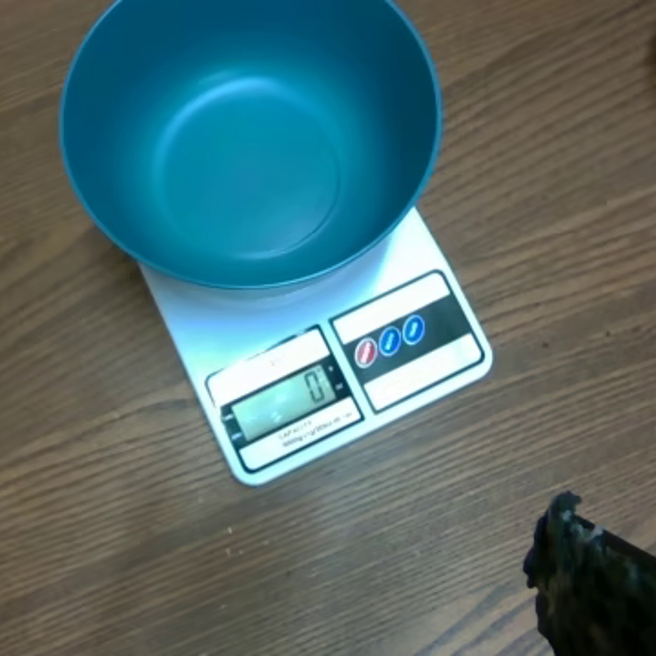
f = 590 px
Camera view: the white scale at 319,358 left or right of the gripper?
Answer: right
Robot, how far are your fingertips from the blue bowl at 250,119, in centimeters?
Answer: 27.4 cm
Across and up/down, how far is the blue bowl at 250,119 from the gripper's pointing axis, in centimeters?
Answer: left: 0.5 cm and up: 3.3 cm
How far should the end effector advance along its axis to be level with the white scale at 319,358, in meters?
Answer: 0.204 m
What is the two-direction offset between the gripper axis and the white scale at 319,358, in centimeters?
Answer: right: 3.2 cm and down: 7.9 cm
